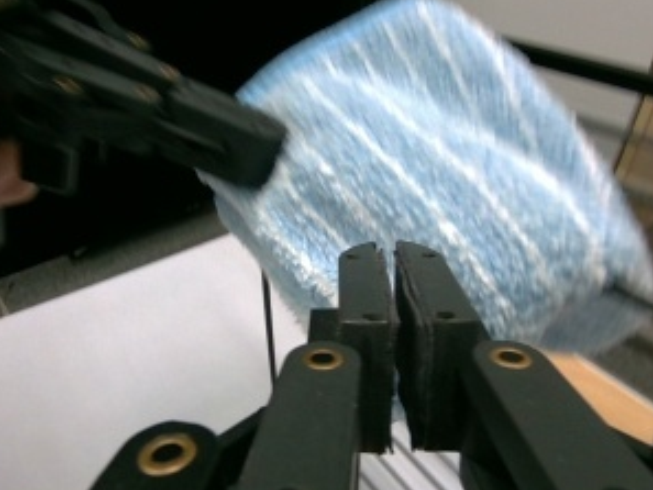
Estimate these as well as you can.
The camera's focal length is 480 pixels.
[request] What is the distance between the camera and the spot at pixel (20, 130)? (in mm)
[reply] approx. 145 mm
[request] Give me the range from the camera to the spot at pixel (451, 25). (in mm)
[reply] approx. 179 mm
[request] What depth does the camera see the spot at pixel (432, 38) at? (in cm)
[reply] approx. 18.0 cm
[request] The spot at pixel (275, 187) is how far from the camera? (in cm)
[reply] approx. 17.3 cm
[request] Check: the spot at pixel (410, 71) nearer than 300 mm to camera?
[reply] yep
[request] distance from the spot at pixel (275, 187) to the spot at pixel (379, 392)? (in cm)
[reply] approx. 10.7 cm
